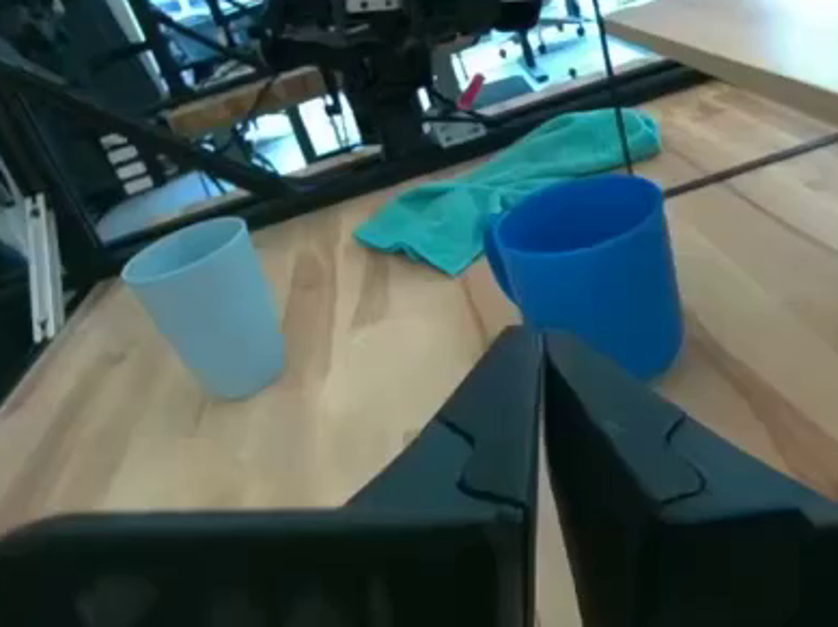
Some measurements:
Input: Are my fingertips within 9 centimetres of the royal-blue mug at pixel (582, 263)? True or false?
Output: False.
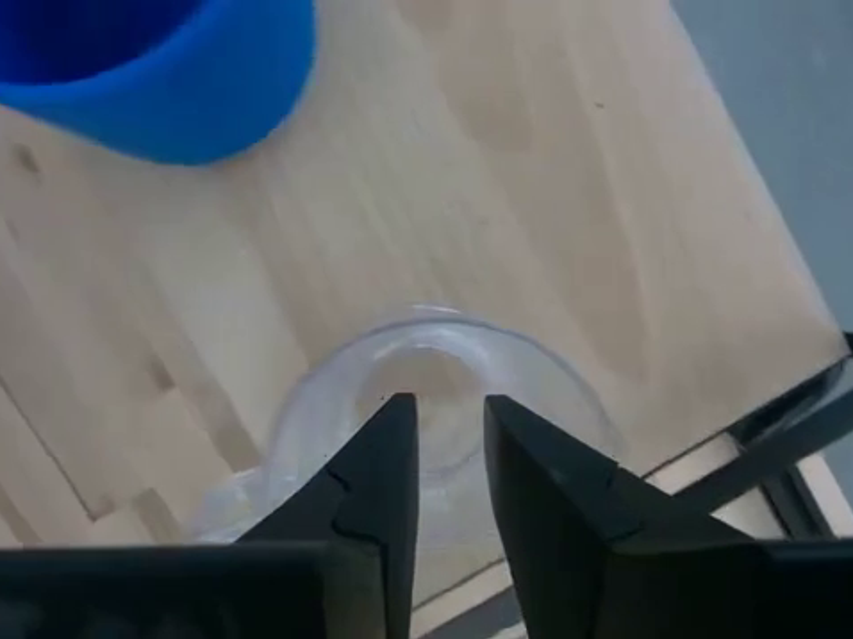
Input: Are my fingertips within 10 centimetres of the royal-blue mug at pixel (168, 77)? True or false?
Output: True.
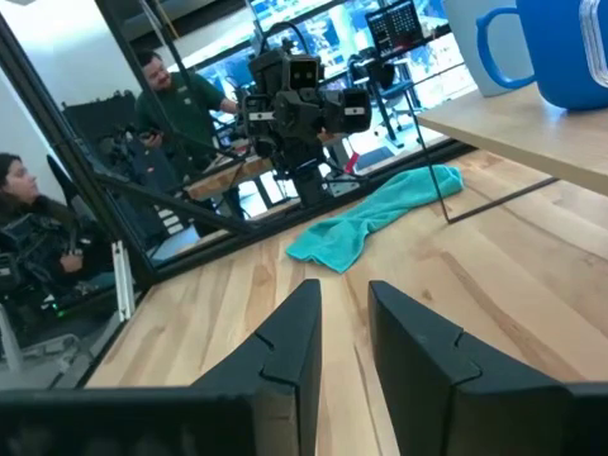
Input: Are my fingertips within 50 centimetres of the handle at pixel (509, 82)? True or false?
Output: True.
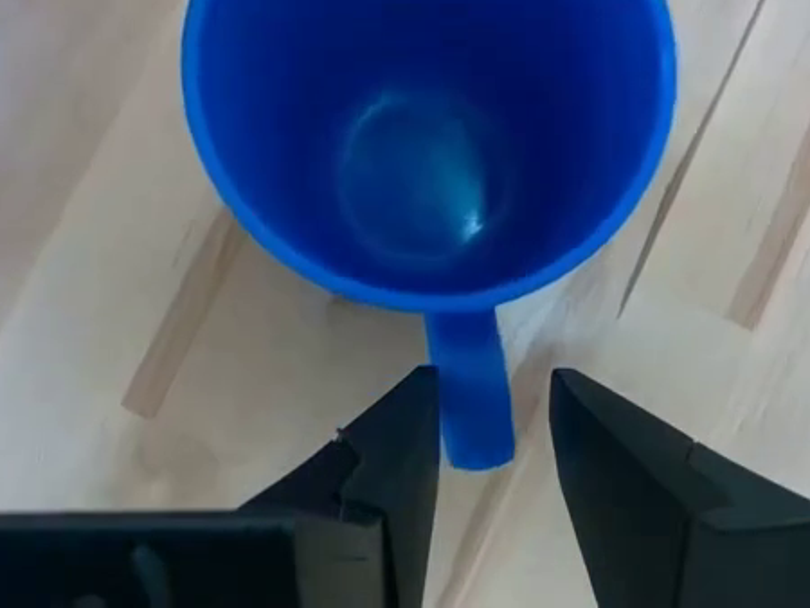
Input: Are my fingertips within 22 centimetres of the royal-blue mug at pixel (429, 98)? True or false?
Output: True.
